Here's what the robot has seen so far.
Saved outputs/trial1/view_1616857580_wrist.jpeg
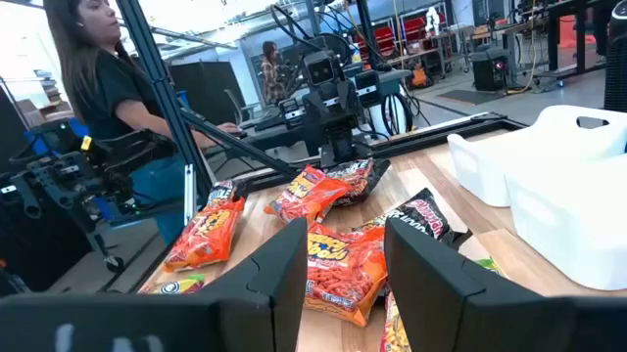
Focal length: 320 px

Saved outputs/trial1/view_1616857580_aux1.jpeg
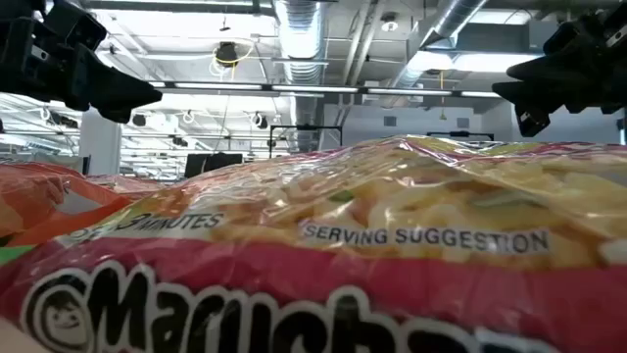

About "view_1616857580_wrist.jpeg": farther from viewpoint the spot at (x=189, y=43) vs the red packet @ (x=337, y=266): The spot at (x=189, y=43)
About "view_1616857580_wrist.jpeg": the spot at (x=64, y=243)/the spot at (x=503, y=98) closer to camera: The spot at (x=64, y=243)
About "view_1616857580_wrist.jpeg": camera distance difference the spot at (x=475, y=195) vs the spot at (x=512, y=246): 11 centimetres
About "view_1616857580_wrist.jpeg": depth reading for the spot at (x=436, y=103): 398 centimetres
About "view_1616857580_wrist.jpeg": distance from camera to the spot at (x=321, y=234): 40 centimetres
